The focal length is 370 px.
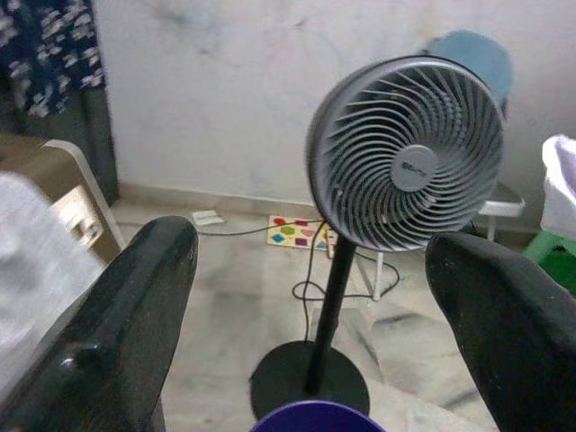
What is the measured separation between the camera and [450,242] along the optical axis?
9.1cm

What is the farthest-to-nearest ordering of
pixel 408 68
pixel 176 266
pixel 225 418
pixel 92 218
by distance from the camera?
pixel 225 418 > pixel 408 68 > pixel 92 218 > pixel 176 266

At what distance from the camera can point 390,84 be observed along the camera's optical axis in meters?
0.43

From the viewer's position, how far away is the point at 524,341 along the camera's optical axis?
6.4 centimetres

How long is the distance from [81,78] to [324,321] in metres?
0.89

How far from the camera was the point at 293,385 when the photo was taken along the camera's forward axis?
881mm

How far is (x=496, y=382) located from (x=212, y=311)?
1048 millimetres

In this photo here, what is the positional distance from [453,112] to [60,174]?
0.43 metres

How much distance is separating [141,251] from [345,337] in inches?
41.30

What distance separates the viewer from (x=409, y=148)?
1.489 ft

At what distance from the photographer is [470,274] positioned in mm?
81

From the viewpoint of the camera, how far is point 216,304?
1.08 metres

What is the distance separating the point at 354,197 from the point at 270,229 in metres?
0.95

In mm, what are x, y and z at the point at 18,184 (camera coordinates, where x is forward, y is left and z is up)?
(255, 190, 22)

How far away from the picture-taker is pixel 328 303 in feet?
2.41

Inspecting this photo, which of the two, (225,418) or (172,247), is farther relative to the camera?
(225,418)

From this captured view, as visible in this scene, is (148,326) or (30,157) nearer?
(148,326)

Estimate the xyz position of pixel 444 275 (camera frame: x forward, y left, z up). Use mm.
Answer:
(93, -39, -15)

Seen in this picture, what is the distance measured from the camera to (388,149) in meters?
0.45

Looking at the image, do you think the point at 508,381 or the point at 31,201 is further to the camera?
the point at 31,201

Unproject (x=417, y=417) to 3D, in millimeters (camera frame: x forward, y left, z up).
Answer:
(880, -305, -486)

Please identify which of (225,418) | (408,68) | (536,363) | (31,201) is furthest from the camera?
(225,418)

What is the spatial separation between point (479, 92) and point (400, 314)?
2.788ft
